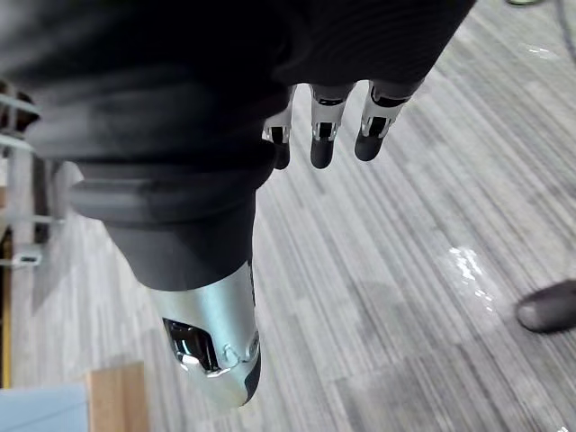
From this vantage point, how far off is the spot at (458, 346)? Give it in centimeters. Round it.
52 centimeters
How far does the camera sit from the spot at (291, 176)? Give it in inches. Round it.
34 inches
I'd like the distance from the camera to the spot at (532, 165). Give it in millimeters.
524 millimeters
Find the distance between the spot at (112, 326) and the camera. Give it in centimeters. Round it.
137 centimeters
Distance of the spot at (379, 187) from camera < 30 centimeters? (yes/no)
No
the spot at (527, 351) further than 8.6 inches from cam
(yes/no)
Yes
